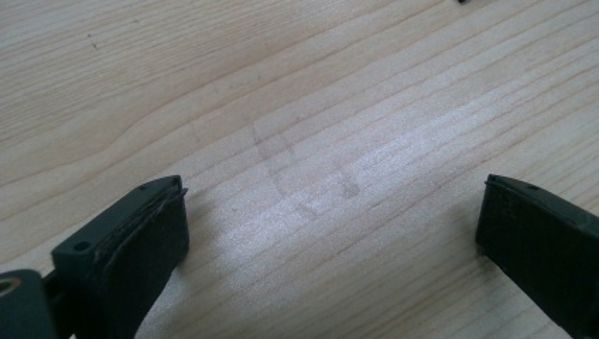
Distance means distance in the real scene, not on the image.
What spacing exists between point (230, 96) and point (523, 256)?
103 mm

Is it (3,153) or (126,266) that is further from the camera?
(3,153)

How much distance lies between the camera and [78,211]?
10.5cm

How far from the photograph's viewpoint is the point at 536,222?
66mm

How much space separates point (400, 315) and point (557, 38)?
0.413 feet

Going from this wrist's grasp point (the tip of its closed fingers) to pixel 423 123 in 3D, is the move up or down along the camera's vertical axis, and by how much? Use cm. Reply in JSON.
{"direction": "up", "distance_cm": 2.5}

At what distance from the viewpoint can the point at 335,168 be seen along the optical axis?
0.11 metres

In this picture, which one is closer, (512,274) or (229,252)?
(512,274)

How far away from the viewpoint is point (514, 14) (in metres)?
0.13

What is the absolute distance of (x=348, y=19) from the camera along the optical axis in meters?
0.13

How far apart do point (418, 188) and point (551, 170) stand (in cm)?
4.8

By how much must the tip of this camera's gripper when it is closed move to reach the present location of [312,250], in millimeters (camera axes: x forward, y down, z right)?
(-13, 19, -5)

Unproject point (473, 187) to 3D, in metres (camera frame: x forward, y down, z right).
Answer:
(0.106, 0.006, 0.060)

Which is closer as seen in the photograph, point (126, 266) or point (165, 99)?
point (126, 266)

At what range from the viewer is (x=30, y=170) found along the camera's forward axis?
0.11 metres

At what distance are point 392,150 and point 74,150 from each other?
0.12m

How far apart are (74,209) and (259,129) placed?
70mm

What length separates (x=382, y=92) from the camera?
0.384ft

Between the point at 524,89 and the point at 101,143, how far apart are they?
16.1 centimetres

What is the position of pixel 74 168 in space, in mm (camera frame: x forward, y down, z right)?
(110, 0, -81)

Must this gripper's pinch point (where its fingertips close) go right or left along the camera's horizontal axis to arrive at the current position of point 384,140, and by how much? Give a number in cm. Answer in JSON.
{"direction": "right", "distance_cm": 2.1}

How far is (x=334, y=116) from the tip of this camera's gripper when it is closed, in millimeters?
27

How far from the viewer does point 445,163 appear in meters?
0.11

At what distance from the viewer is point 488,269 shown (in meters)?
0.10

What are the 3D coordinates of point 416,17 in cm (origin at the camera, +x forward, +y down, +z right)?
(12.7, -6.3, 4.8)
